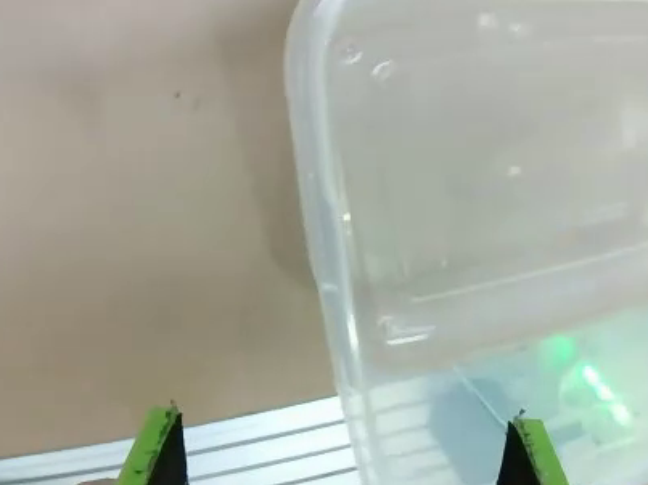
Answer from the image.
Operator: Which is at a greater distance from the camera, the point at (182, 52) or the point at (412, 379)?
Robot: The point at (412, 379) is the more distant one.
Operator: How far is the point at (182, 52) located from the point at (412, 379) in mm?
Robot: Around 196 mm, point to point.
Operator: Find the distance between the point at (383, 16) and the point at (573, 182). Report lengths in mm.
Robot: About 127 mm, straight-line.
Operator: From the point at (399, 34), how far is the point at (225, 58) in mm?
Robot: Somewhere around 72 mm.
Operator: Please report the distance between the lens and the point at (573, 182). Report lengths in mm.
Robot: Somewhere near 275 mm.
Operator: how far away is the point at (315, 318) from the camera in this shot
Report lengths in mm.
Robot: Roughly 272 mm from the viewpoint.
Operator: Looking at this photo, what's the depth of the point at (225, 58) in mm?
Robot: It's roughly 222 mm from the lens.
